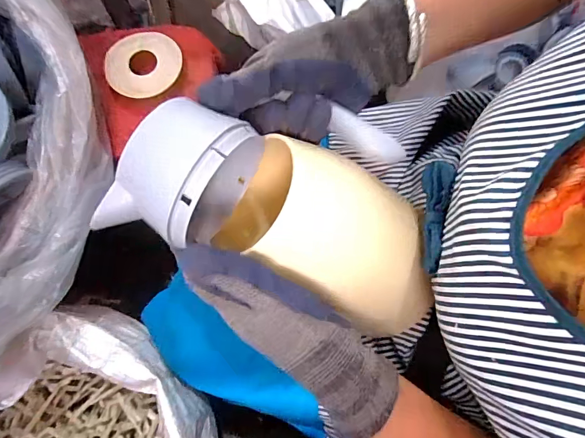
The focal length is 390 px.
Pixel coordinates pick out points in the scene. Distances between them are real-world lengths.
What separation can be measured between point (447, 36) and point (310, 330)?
0.242 metres

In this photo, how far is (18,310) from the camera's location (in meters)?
0.350

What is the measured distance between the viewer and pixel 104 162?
47.7 cm

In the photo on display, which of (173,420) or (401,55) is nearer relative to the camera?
(401,55)

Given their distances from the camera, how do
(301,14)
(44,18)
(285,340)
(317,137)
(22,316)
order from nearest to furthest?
(285,340)
(317,137)
(22,316)
(44,18)
(301,14)

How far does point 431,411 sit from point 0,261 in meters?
0.425

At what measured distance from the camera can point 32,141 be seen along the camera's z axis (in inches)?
16.97

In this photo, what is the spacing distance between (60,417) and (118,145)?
36.1 cm

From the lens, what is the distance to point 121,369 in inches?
15.15

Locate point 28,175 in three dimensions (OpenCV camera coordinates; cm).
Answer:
(-28.0, -4.6, 41.5)

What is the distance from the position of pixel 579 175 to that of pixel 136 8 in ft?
3.745

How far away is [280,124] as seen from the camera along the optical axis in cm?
30.5

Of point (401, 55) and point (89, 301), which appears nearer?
point (401, 55)

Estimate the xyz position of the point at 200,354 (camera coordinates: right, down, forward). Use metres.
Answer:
(-0.089, 0.131, 0.378)

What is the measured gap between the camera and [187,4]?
3.279 ft

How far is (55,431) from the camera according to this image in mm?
466

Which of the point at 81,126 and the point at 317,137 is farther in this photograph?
the point at 81,126

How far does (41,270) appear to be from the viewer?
37.5cm

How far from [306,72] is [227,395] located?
1.057ft

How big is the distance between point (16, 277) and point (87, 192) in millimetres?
109

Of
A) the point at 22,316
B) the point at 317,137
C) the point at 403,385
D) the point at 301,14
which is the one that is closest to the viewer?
the point at 403,385

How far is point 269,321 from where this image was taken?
0.240 m

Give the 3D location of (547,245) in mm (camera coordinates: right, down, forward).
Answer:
(138, 15, 212)
